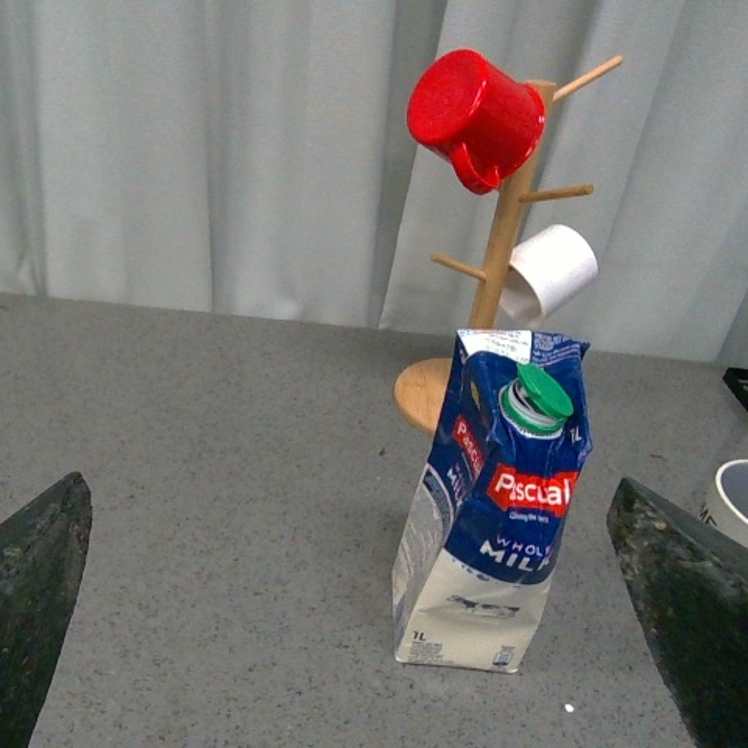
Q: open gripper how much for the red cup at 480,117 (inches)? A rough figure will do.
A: 4 in.
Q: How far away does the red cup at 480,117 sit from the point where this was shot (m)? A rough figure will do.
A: 0.40 m.
